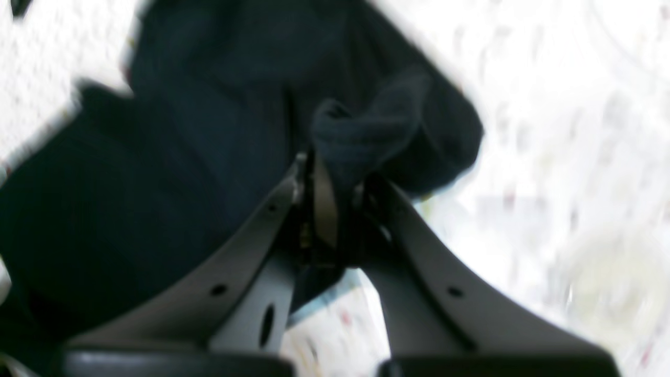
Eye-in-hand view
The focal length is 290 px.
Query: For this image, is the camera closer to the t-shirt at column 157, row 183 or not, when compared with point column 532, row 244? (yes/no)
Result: No.
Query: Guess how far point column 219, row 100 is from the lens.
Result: ~25.4 cm.
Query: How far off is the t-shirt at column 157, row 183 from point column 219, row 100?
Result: ~10.7 cm.
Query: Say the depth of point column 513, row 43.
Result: ~19.5 cm.
